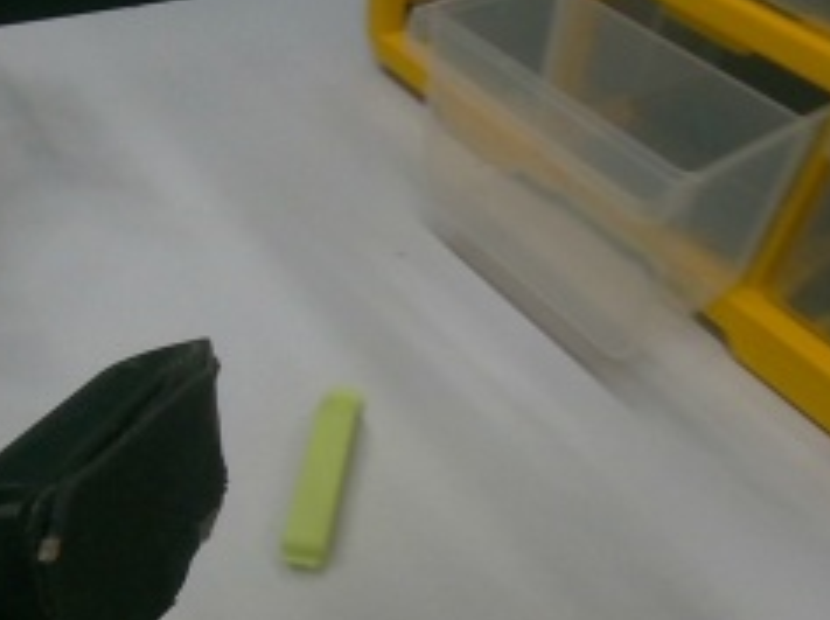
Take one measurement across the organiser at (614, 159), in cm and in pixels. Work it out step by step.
True size ≈ 12.8 cm
Opposite edges: (433, 85), (746, 257)
Size in pixels = √((746 − 433)² + (257 − 85)²) = 357 px
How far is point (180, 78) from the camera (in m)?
0.398
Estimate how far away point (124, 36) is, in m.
0.421
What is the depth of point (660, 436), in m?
0.275
